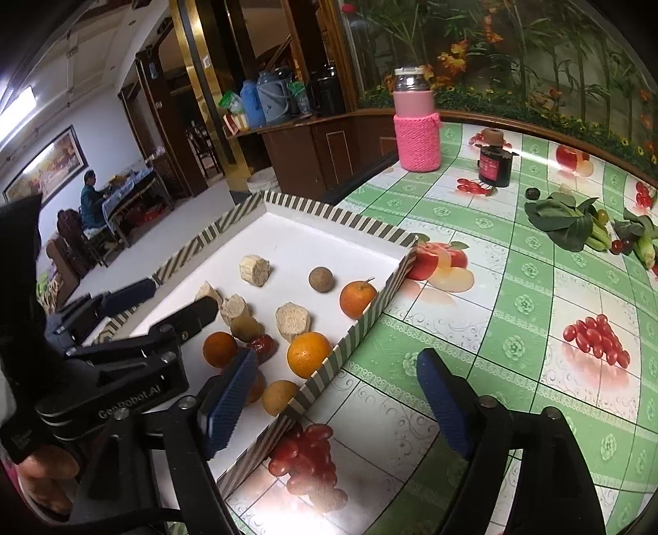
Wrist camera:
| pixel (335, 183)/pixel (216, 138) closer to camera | pixel (335, 183) |
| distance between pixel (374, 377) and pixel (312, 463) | 7.6 centimetres |
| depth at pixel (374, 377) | 17.1 centimetres |
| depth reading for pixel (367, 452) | 13.4 centimetres |
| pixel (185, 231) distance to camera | 227.6 centimetres |
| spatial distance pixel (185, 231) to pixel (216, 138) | 104.0 centimetres |
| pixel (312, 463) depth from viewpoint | 13.4 centimetres |
